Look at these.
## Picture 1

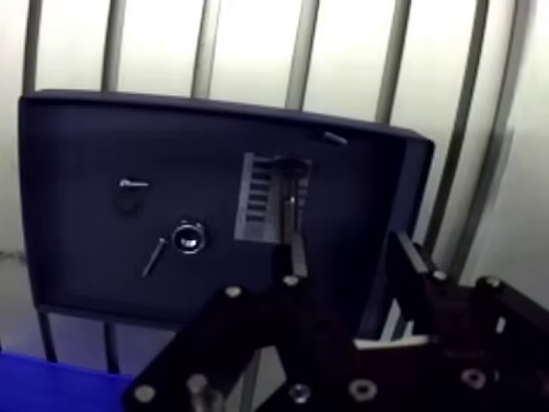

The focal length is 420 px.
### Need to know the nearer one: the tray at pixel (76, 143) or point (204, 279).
The tray at pixel (76, 143)

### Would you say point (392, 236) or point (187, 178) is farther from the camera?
Point (187, 178)

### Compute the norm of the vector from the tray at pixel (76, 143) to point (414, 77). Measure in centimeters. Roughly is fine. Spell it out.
Nineteen centimetres

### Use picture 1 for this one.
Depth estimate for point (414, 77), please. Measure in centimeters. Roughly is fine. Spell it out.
Twenty-two centimetres

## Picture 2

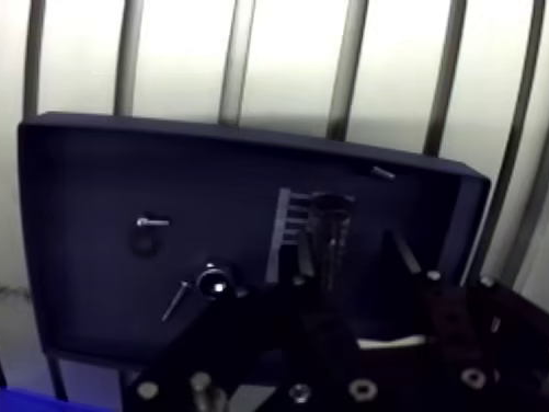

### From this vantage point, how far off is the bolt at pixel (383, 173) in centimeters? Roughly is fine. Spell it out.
Nineteen centimetres

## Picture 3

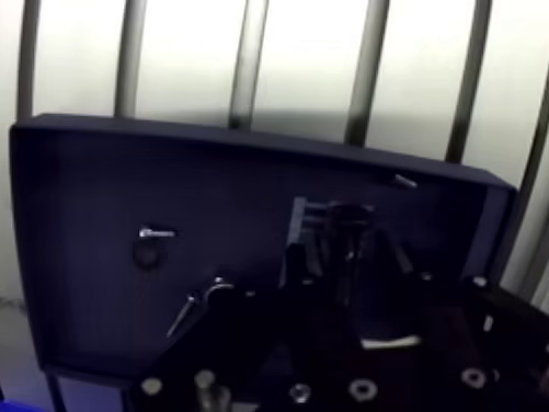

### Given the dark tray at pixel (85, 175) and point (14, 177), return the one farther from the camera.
The dark tray at pixel (85, 175)

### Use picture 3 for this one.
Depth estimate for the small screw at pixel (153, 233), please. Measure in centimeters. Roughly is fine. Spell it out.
Eighteen centimetres

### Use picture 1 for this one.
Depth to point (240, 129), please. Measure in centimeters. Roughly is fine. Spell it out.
Twenty-one centimetres

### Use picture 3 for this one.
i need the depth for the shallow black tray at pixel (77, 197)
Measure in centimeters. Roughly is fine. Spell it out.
Seventeen centimetres

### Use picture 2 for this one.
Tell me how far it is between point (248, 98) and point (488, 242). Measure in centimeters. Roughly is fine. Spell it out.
Sixteen centimetres

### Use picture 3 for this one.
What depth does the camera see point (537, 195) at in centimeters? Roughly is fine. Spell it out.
Nineteen centimetres

